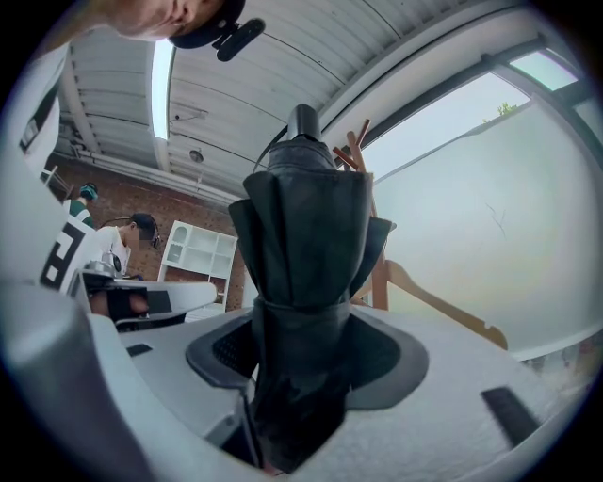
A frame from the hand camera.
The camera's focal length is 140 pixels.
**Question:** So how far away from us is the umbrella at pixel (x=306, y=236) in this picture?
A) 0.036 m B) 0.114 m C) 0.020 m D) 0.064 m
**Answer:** D) 0.064 m

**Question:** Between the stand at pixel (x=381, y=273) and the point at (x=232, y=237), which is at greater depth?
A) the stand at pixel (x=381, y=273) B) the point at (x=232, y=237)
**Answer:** B) the point at (x=232, y=237)

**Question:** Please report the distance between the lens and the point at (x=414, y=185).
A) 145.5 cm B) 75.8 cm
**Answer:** B) 75.8 cm

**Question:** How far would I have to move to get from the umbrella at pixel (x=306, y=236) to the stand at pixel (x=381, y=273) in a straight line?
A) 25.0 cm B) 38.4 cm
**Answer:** A) 25.0 cm

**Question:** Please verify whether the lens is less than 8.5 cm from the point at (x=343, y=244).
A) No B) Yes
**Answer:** B) Yes

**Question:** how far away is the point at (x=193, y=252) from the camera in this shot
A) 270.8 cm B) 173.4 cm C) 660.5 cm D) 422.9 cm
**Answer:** B) 173.4 cm

